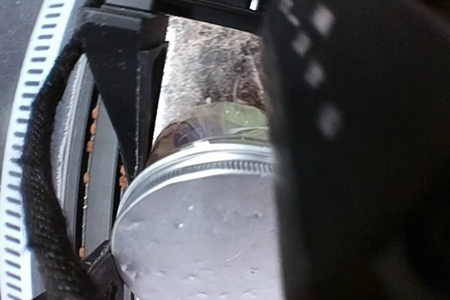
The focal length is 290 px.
L/R offset to the round metal lid at (196, 248) (cm): 1.1 left
range to the round metal lid at (196, 248) (cm): 8.5
